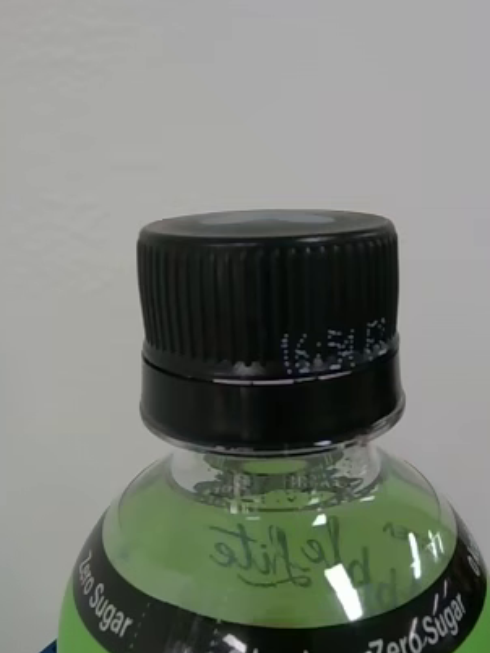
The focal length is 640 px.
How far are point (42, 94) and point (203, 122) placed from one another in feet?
0.179

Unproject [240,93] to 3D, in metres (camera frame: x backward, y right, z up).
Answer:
(-0.243, -0.001, 0.084)

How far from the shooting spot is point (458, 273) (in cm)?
32.6

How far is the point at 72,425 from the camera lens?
0.753ft

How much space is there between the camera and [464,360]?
34.3 cm

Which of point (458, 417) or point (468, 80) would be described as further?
point (458, 417)

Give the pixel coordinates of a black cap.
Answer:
[268, 321]

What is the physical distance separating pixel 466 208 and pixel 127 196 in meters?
0.177

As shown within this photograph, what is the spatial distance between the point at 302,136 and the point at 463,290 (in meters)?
0.128

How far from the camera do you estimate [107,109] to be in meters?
0.219

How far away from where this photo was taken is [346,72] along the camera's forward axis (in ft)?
0.874

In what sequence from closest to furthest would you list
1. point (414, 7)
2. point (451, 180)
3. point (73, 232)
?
point (73, 232), point (414, 7), point (451, 180)

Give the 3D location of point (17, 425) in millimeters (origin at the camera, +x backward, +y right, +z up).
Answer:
(-223, -78, -34)

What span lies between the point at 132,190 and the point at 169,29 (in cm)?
5.4

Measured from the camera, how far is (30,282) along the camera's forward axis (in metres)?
0.217

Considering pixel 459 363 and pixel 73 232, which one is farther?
pixel 459 363

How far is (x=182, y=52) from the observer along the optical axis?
22.9cm

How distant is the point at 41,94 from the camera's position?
210 mm
